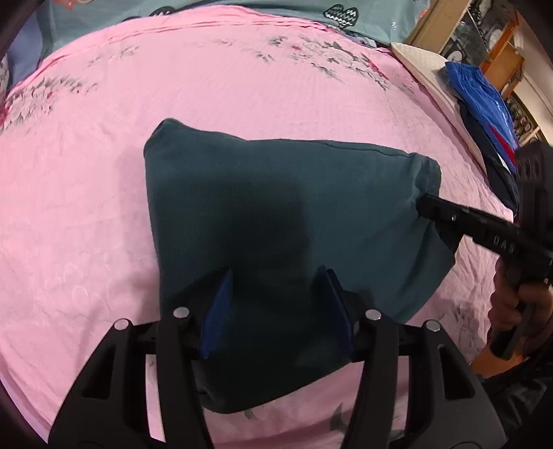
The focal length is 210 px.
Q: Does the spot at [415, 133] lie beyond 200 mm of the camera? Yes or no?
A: yes
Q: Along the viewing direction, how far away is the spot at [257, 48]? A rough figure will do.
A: 268 mm, roughly.
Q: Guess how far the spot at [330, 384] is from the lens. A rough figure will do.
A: 104 mm or so.
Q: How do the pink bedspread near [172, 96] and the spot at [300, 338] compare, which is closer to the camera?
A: The spot at [300, 338] is closest.
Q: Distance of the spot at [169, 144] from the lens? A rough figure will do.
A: Close to 123 mm.
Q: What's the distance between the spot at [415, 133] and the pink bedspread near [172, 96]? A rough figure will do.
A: Close to 361 mm.
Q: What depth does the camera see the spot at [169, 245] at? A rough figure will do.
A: I'd estimate 108 mm.
